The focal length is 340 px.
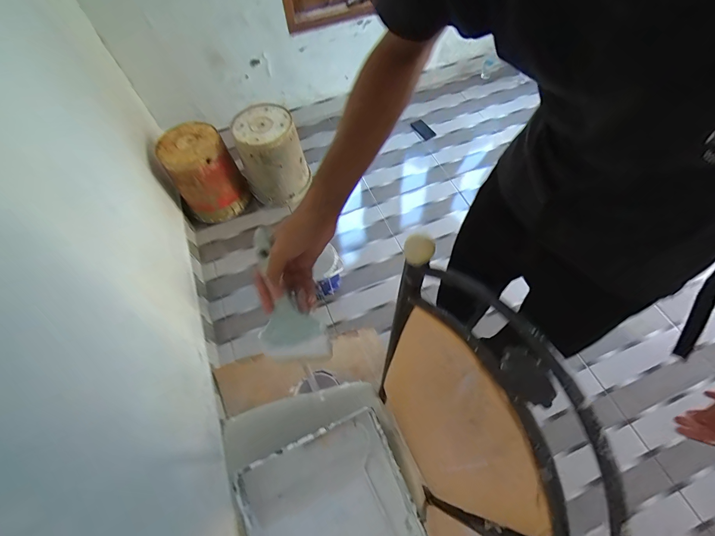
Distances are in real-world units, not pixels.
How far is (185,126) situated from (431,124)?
4.509ft

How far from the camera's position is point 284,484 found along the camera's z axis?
2.236 feet

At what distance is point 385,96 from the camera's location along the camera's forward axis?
42.2 cm

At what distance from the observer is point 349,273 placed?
1.498 metres

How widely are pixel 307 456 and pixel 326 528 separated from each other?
5.27 inches

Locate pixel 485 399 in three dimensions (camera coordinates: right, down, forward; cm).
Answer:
(15.1, 15.6, 39.8)

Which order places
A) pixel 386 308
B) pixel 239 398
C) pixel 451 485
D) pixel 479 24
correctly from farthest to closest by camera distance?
pixel 386 308
pixel 239 398
pixel 451 485
pixel 479 24

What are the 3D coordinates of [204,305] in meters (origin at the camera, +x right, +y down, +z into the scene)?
(-0.662, 0.163, 1.452)

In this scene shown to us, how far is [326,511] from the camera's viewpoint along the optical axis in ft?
2.056

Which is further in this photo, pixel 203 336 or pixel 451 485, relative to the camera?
pixel 203 336

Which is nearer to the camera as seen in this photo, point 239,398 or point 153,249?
point 239,398

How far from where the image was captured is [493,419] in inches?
15.44

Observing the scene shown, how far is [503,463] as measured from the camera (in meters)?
0.393

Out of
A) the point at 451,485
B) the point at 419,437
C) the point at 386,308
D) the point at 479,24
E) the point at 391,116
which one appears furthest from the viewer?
the point at 386,308

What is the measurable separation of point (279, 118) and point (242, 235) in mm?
581

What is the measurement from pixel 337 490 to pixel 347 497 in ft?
0.076

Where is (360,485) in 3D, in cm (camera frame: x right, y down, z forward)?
(0.5, 42.5, 65.3)

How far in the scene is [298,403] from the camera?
76.1 cm

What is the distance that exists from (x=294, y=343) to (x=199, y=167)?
47.98 inches

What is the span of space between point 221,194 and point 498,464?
1554 mm

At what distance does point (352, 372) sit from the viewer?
1.277 meters

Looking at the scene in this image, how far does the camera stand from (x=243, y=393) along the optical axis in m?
1.230

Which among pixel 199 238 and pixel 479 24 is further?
pixel 199 238
